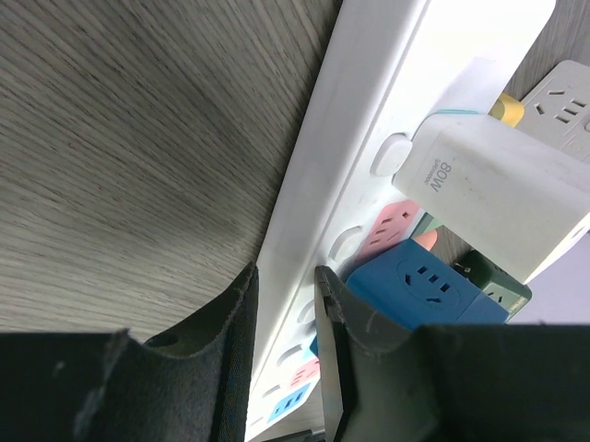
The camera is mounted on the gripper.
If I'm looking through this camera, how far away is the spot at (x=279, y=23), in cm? 10.5 cm or so.
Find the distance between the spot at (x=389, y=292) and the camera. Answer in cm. I'd say 16.1 cm.
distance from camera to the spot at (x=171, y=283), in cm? Close to 15.3 cm.
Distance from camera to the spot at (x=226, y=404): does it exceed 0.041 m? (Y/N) Y
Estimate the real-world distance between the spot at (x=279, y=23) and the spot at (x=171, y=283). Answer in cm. I'd say 10.8 cm.
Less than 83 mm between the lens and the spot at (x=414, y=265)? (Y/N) N
